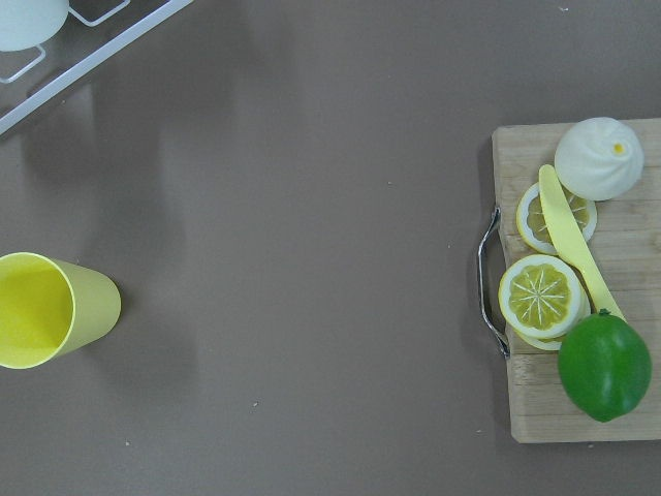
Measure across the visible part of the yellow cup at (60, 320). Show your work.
Actual size: about 6.1 cm
Edge pixels: (60, 261), (60, 354)
Size in the image = 354 - 261 = 93 px
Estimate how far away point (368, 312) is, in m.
0.381
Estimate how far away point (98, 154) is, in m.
0.406
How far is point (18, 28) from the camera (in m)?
0.315
